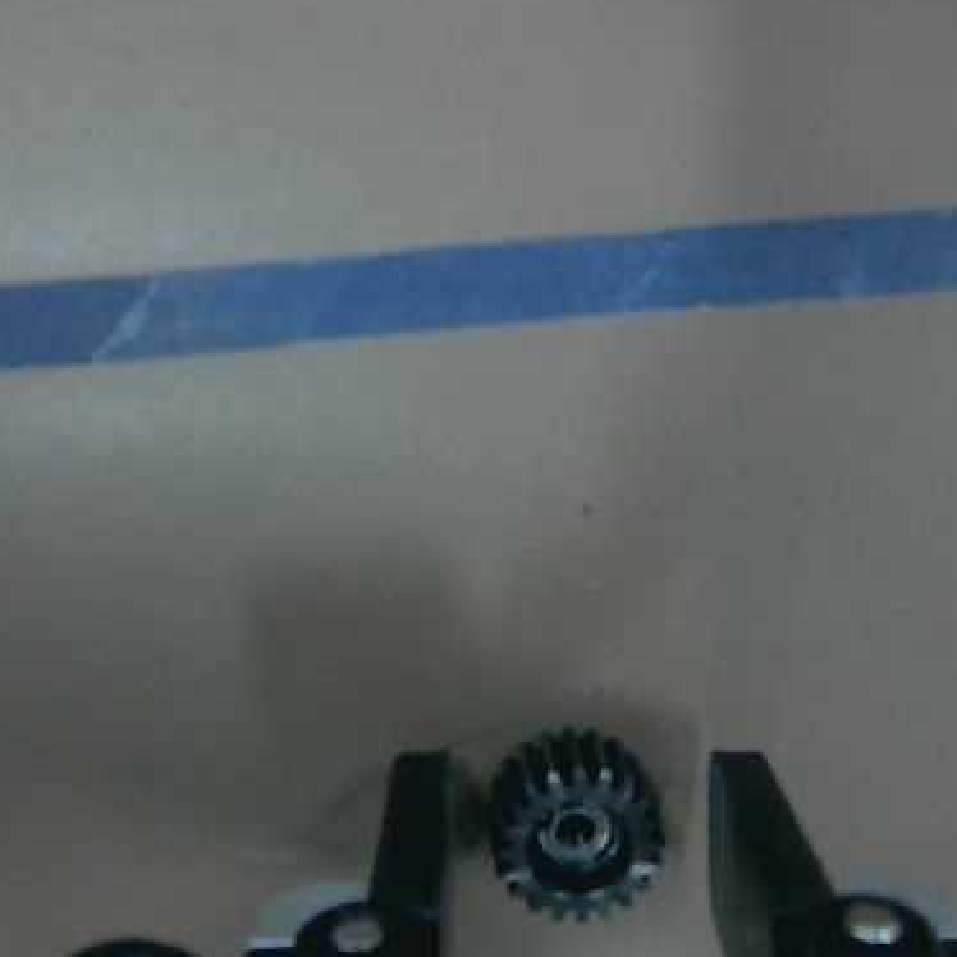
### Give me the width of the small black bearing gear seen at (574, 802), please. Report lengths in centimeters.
2.2 centimeters

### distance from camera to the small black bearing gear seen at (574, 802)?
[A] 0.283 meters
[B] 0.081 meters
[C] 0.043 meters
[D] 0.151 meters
[D] 0.151 meters

